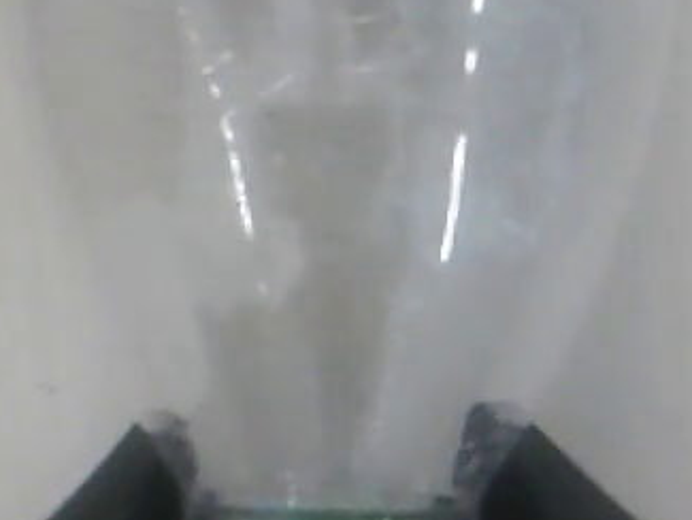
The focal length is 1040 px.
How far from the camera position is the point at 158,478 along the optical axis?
0.364 ft

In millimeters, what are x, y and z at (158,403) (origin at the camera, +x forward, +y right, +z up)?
(154, -28, -21)

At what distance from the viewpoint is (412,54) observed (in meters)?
0.154

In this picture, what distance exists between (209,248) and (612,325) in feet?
0.192

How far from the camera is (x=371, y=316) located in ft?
0.492

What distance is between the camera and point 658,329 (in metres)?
0.141

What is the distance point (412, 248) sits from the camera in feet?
0.496

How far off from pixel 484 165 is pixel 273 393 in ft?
0.146

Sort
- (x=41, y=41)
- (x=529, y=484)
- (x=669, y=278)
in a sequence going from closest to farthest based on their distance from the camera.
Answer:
(x=529, y=484) < (x=669, y=278) < (x=41, y=41)

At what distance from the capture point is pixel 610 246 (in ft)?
0.475

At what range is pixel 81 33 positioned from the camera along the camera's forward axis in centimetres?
16.2

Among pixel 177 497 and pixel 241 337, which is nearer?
pixel 177 497

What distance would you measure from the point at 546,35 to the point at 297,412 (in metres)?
0.064

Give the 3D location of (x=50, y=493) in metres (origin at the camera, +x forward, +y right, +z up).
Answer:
(0.154, -0.044, -0.035)

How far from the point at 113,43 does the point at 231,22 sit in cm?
1.9

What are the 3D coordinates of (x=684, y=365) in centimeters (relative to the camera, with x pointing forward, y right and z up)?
(14.0, 4.5, -1.4)

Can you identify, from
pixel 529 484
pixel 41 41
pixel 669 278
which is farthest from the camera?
pixel 41 41

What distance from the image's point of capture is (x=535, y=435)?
0.117 m

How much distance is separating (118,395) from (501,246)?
0.199ft

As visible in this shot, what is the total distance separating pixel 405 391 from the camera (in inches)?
5.84

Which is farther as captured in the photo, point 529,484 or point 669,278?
point 669,278
